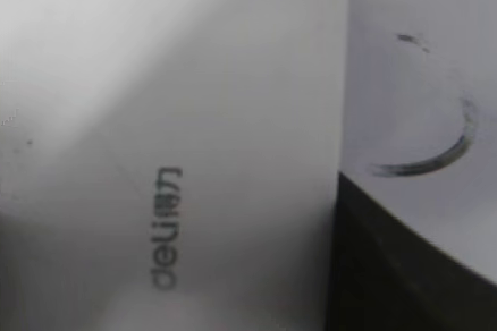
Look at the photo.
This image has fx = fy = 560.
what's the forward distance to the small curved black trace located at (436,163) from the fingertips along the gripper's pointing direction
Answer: About 2.1 cm, forward only.
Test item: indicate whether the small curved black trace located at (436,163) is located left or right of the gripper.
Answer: right
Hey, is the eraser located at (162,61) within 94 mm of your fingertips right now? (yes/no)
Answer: yes
